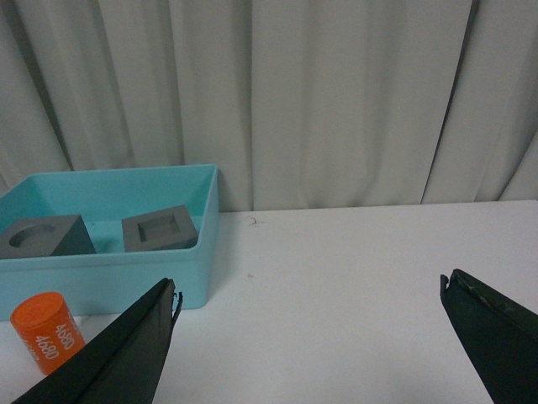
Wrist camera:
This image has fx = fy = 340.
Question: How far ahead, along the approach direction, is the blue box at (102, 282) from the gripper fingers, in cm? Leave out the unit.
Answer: 21.6

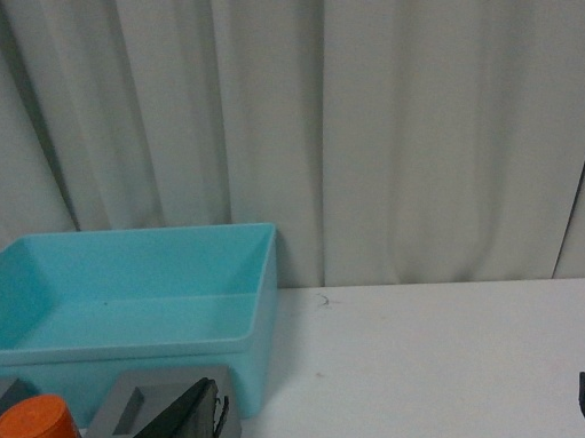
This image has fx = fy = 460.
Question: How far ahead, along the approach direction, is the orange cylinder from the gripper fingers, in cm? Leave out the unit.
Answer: 14.4

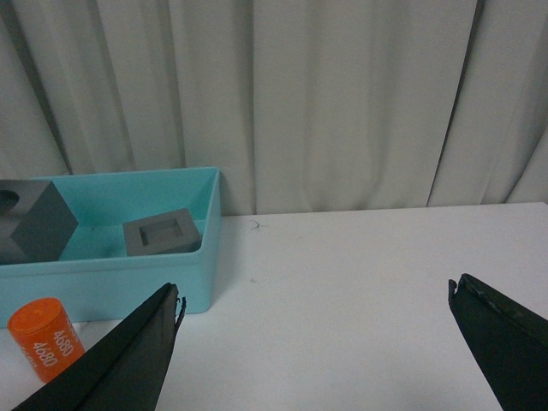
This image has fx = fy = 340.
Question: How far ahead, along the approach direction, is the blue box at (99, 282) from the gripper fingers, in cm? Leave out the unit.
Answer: 21.4

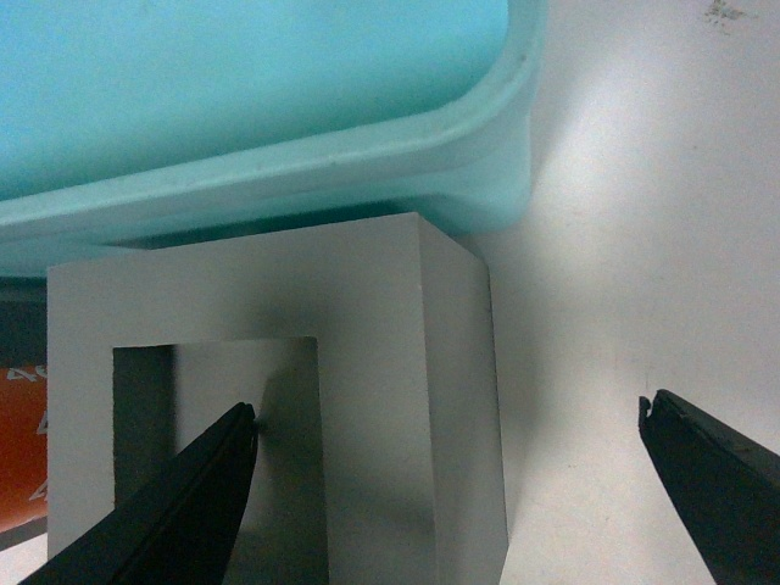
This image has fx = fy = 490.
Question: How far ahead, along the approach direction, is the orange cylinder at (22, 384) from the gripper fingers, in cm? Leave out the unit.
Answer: 3.0

